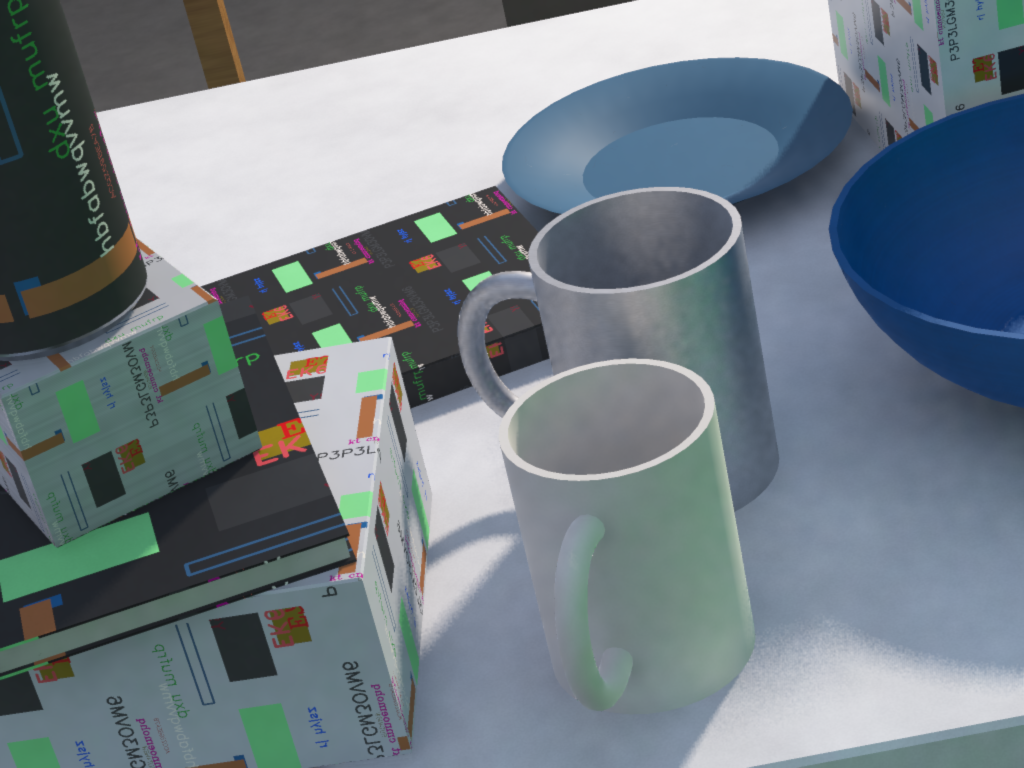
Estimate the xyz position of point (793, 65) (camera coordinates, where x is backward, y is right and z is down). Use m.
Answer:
(-1.074, 0.135, -0.153)

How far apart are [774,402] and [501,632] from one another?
0.158m

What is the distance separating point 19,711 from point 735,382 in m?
0.267

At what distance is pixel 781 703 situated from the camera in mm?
712

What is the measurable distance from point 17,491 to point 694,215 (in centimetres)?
25.9

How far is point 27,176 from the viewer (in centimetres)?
67.1

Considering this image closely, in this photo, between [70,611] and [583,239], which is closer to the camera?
[70,611]

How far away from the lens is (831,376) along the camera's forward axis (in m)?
0.869

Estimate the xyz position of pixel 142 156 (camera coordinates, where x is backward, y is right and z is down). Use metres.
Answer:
(-1.182, -0.195, -0.120)

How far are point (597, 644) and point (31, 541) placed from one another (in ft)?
0.609

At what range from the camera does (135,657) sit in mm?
706

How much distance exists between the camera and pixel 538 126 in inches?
42.36

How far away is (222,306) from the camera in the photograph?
2.747ft

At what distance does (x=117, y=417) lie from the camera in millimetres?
711

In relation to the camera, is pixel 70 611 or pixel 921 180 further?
pixel 921 180

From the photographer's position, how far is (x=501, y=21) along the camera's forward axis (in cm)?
356.0

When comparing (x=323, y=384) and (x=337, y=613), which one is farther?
(x=323, y=384)

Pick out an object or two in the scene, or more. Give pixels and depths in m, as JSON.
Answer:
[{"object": "plate", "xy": [679, 132], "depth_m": 1.070}]
